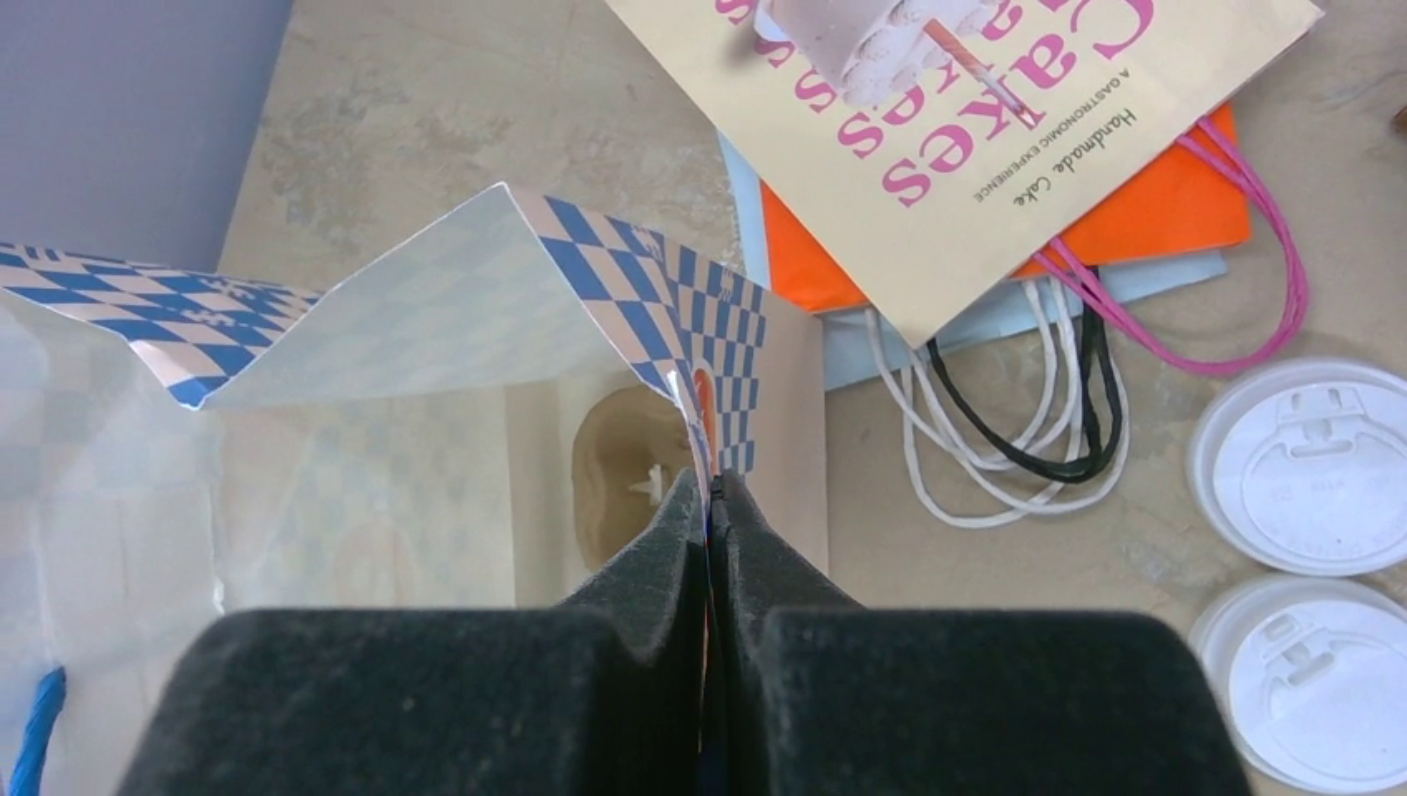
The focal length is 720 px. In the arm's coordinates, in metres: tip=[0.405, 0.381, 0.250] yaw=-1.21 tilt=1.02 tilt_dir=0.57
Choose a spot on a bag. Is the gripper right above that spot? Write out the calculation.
Bag: at (964, 186)
Spot straight below the gripper: (860, 478)
Offset right in the picture ~ 0.056 m
Offset up in the picture ~ 0.133 m
Picture right, in the arm's axes = (cos(yaw), sin(yaw)) = (cos(-1.21), sin(-1.21)) = (0.353, -0.936)
Picture up, in the arm's axes = (-sin(yaw), cos(yaw)) = (0.936, 0.353)
Move = offset right * picture right + offset up * picture up = 0.056 * (0.353, -0.936) + 0.133 * (0.936, 0.353) = (0.144, -0.005) m
Target = tip + move = (0.405, 0.381) + (0.144, -0.005) = (0.549, 0.376) m
Distance to move = sqrt(0.144**2 + (-0.005)**2) = 0.144 m
Lined up (within 0.02 m)? 0.144 >= 0.02, so no
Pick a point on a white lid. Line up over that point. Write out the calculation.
White lid: at (1296, 455)
Spot straight below the gripper: (860, 478)
Offset right in the picture ~ 0.180 m
Offset up in the picture ~ 0.009 m
Picture right, in the arm's axes = (cos(yaw), sin(yaw)) = (cos(-1.21), sin(-1.21)) = (0.353, -0.936)
Picture up, in the arm's axes = (-sin(yaw), cos(yaw)) = (0.936, 0.353)
Move = offset right * picture right + offset up * picture up = 0.180 * (0.353, -0.936) + 0.009 * (0.936, 0.353) = (0.072, -0.165) m
Target = tip + move = (0.405, 0.381) + (0.072, -0.165) = (0.477, 0.216) m
Distance to move = sqrt(0.072**2 + (-0.165)**2) = 0.180 m
Lined up already (within 0.02 m)? 0.180 >= 0.02, so no
